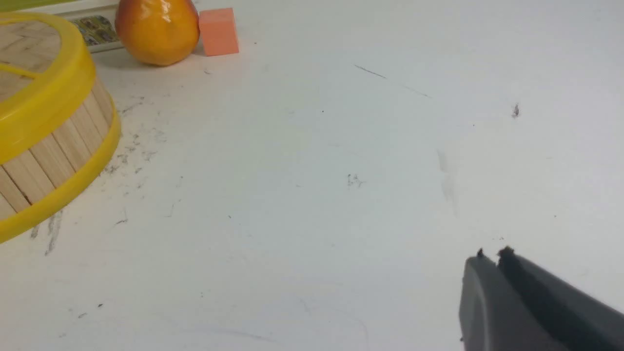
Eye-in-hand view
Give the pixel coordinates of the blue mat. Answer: not in view
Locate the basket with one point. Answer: [48, 155]
